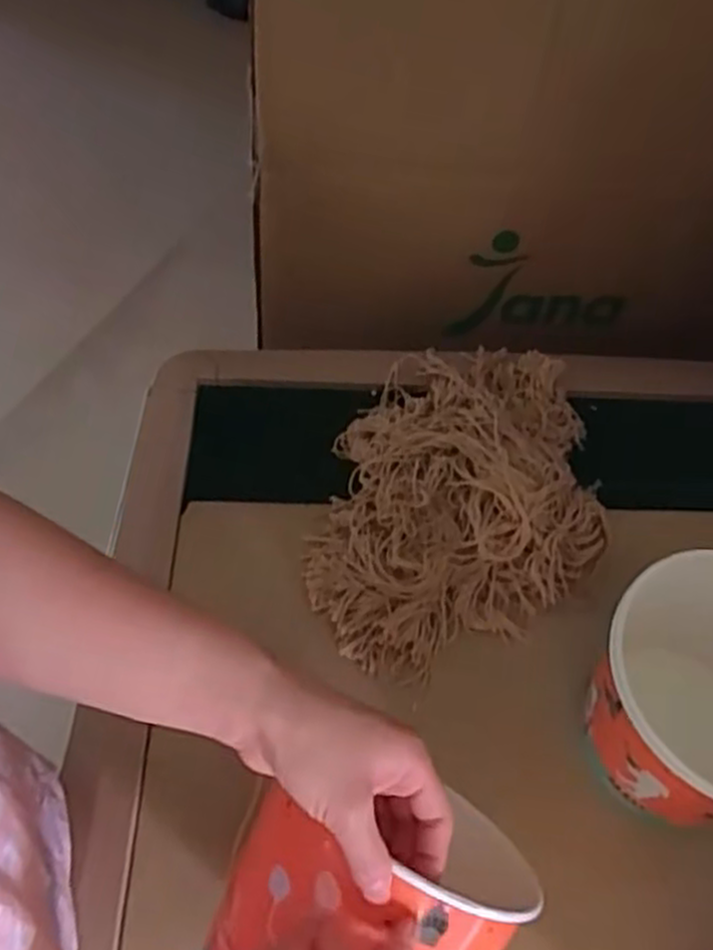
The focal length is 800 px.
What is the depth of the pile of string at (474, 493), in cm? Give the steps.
Edges: (423, 352), (423, 675)
Real size ≈ 28.3 cm
Size in the image = 675 - 352 = 323 px
Depth = focal length · real size / size in the image = 800 · 28.3 / 323 = 70.1 cm
